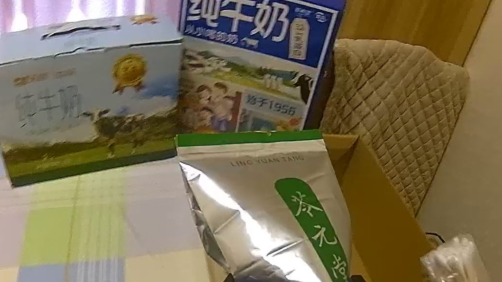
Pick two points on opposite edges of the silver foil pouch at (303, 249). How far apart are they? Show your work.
Physical span ≈ 5.1 cm
Endpoints: (226, 270), (350, 238)
Apparent span = √((350 − 226)² + (270 − 238)²) = 128 px
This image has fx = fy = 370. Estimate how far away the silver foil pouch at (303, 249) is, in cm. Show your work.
Distance = focal length × physical span ÷ apparent span = 370 × 5.1 ÷ 128 = 14.7 cm
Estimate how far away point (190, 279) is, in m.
0.423
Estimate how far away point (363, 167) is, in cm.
48.7
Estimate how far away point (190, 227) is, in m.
0.481
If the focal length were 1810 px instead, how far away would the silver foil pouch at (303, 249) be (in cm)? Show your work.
Distance = focal length × physical span ÷ apparent span = 1810 × 5.1 ÷ 128 = 72.1 cm
